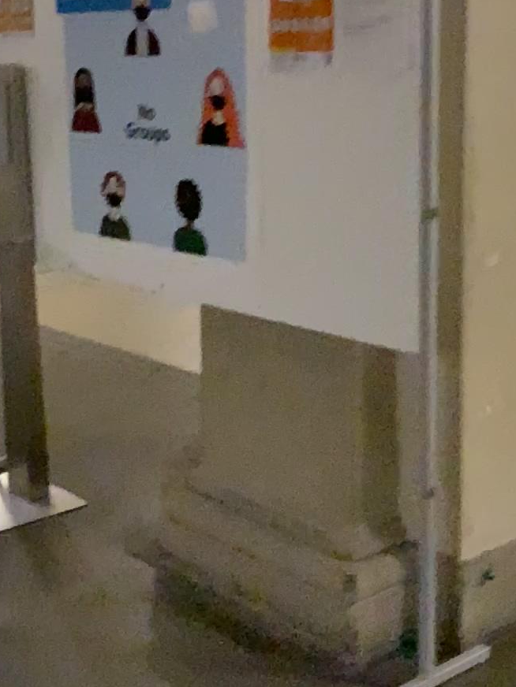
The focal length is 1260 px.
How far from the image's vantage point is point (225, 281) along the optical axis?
311 centimetres

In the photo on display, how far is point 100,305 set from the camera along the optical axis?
190 inches

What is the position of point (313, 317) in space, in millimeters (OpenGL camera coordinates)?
(127, 62, -2903)

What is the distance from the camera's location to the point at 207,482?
3.33 metres

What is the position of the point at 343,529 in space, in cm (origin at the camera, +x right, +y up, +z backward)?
(19, -43, -300)

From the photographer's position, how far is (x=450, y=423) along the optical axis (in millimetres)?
2929

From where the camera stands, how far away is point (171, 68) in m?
3.12

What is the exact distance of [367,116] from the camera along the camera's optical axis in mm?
2681

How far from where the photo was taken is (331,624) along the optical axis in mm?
2950

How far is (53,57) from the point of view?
3.47 metres

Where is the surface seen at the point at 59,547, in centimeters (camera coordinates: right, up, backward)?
(-56, -57, -356)

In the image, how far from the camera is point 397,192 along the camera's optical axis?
269 cm
